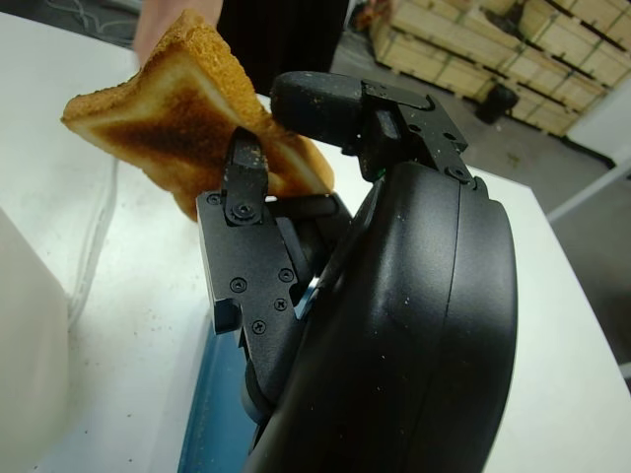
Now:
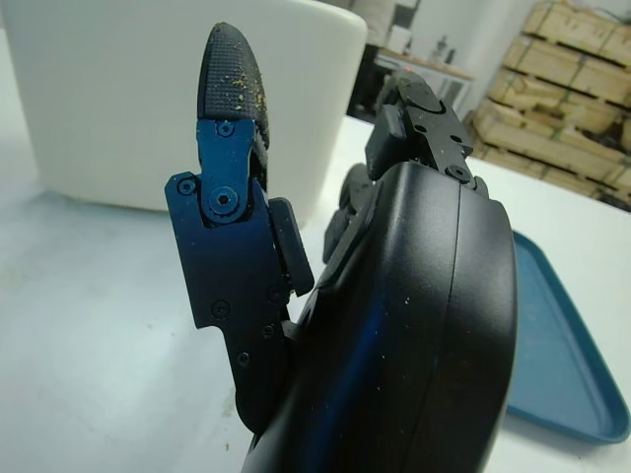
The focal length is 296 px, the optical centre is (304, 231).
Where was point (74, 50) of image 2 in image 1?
out of view
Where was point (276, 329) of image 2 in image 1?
on the gripper
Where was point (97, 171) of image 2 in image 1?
out of view
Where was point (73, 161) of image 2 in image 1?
out of view
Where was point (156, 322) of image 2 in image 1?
out of view
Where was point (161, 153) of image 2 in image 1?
out of view
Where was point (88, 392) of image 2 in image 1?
out of view
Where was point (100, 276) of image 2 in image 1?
out of view
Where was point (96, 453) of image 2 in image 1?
out of view
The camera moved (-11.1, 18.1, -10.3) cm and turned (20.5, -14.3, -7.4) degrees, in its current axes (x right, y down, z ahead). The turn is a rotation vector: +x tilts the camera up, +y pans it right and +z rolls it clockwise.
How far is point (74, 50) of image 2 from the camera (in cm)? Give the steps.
Same point in image 1: out of view, so can't triangulate
Depth ≈ 17.7 cm
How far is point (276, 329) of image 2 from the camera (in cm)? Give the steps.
Same point in image 1: it moves with the camera, so can't triangulate
Depth ≈ 6.8 cm
